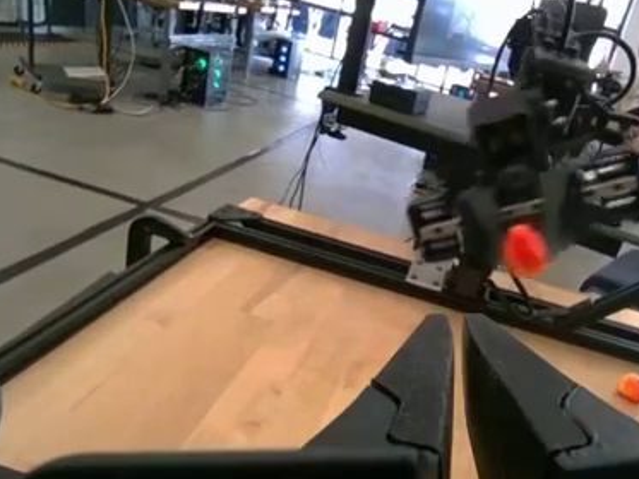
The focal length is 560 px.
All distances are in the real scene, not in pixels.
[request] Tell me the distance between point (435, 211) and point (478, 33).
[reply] Around 90.6 cm.
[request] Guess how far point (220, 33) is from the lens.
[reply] I'd say 536.8 cm.
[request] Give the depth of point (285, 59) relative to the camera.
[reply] Maybe 608.7 cm.
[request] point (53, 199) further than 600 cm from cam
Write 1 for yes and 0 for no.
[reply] 0
